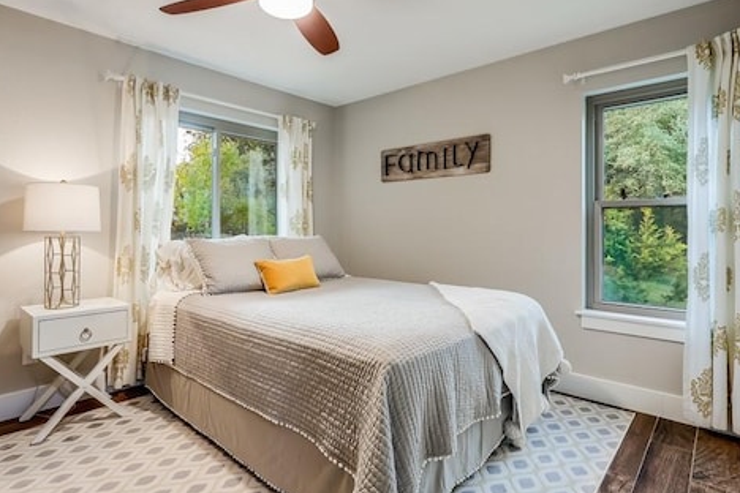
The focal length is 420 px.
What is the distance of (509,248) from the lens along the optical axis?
3288mm

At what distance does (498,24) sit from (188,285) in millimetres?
2643

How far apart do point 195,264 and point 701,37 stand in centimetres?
336

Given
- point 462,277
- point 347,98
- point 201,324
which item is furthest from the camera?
point 347,98

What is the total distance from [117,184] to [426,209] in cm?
246

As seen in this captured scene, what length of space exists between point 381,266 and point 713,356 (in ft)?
8.08

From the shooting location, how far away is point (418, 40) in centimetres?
292

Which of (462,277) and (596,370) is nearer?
(596,370)

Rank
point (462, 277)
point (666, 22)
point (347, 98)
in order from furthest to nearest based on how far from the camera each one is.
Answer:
point (347, 98) > point (462, 277) > point (666, 22)

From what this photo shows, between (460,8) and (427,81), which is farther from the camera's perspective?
(427,81)

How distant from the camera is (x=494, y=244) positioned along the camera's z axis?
11.0ft

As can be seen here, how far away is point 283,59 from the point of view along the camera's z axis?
316 centimetres

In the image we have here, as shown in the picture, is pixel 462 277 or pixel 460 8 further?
pixel 462 277

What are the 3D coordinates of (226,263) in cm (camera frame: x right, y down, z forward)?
(-96, 11, 272)

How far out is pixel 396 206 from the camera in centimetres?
399

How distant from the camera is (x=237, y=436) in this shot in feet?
6.56

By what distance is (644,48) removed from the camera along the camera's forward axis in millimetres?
2739

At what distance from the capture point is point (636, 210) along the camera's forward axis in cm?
291

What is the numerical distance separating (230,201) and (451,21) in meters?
2.25

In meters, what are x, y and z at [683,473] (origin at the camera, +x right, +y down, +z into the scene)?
(1.46, 1.06, 2.13)

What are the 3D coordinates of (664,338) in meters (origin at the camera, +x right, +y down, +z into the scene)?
(1.77, 0.55, 2.71)

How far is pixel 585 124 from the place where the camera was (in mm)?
2993

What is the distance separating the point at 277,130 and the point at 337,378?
2942mm
